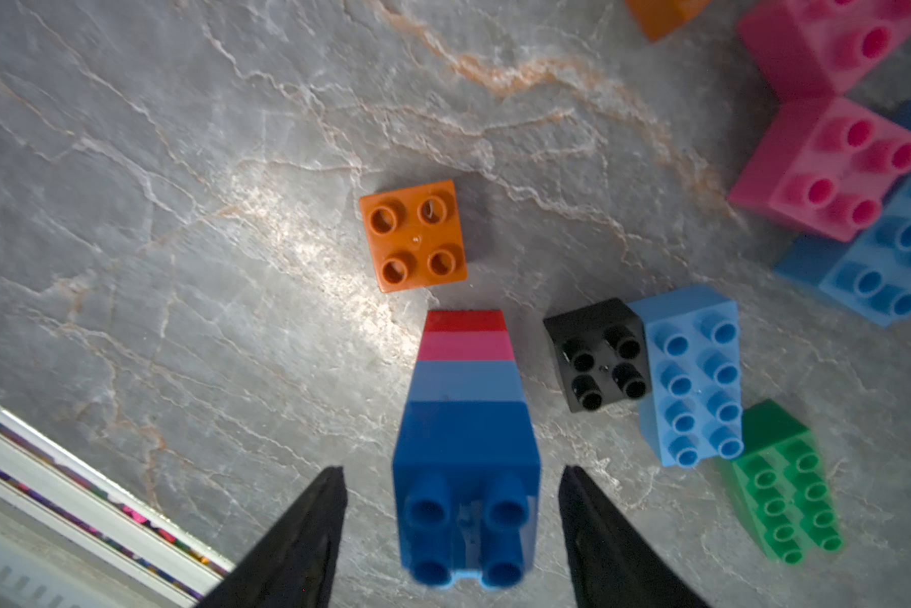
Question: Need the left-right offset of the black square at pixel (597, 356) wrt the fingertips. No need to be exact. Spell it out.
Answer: Right by five centimetres

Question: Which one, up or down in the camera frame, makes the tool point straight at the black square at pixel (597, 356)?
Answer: Up

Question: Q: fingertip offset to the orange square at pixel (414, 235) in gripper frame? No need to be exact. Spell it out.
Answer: Left by one centimetre; up by five centimetres; forward by five centimetres

